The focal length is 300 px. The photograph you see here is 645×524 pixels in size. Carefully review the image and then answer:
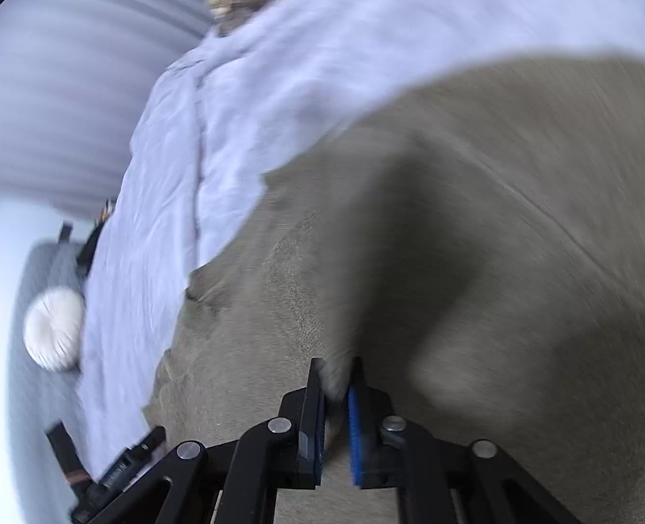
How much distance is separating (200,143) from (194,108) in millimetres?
116

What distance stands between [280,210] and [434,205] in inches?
3.48

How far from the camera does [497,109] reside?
9.5 cm

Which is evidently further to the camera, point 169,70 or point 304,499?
point 169,70

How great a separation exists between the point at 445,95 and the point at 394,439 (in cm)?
13.3

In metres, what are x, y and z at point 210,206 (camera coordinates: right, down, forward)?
(-0.100, -0.052, 0.252)

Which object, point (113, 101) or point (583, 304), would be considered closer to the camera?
point (583, 304)

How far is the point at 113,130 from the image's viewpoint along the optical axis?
4.306ft

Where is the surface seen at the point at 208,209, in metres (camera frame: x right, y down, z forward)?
(-0.104, -0.049, 0.256)

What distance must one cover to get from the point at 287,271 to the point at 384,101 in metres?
0.102

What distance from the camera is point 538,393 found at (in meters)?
0.073

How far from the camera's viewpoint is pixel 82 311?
0.962 meters

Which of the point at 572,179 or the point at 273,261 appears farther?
the point at 273,261

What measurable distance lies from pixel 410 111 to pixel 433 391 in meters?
0.120

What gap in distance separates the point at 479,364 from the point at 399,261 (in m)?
0.051

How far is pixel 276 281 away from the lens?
163mm

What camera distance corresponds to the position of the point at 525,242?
88 millimetres

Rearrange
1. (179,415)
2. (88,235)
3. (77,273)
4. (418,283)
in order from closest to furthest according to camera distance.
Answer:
(418,283) < (179,415) < (77,273) < (88,235)

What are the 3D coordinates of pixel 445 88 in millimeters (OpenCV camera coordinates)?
(53, -79, 109)

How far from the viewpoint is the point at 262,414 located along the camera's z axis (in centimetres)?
14.7

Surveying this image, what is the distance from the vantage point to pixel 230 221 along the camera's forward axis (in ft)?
0.715

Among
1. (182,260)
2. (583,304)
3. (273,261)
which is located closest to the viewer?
(583,304)

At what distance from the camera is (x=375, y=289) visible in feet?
0.392
